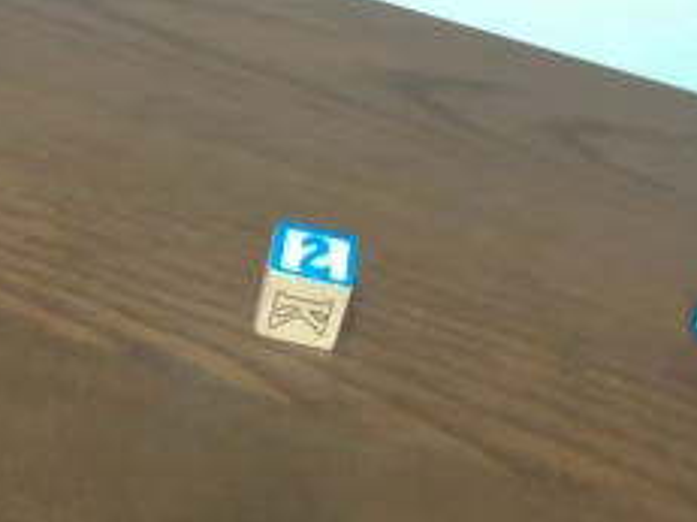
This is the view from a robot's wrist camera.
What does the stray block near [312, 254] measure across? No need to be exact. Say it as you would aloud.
three centimetres
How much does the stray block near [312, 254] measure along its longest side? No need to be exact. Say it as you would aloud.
four centimetres
